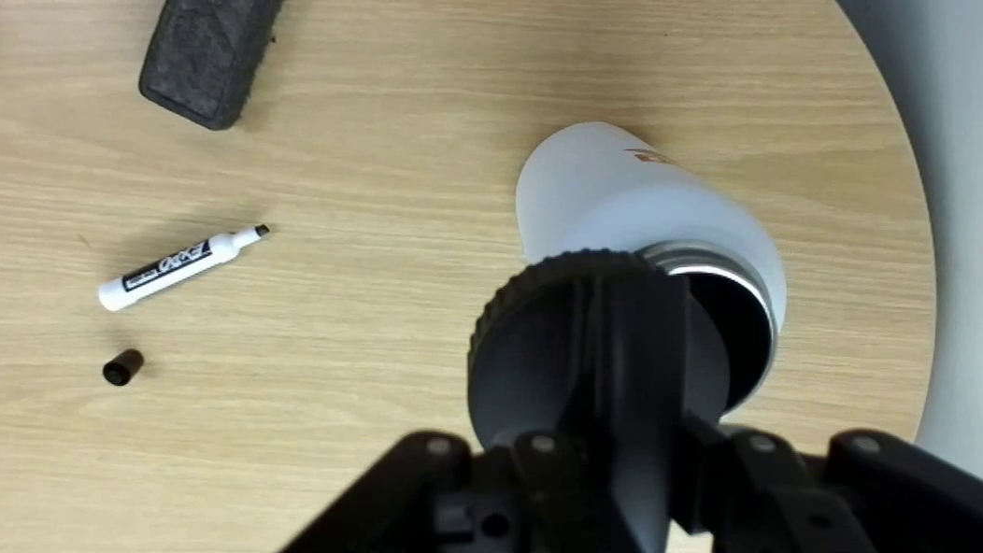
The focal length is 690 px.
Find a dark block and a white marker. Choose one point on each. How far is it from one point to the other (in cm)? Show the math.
Dark block: at (210, 61), depth ≈ 37.4 cm
White marker: at (177, 270), depth ≈ 43.2 cm
Offset in the image plane ≈ 11.7 cm
Depth offset = 43.2 - 37.4 = 5.8 cm
Straight-line distance = √(offset in the image plane² + depth offset²) = √(11.7² + 5.8²) = 13.1 cm
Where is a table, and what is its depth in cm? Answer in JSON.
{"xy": [300, 419], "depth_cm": 49.4}
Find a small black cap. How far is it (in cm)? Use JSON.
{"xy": [124, 367], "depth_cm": 45.2}
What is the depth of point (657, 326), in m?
0.137
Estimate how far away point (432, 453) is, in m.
0.122
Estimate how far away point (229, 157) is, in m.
0.421
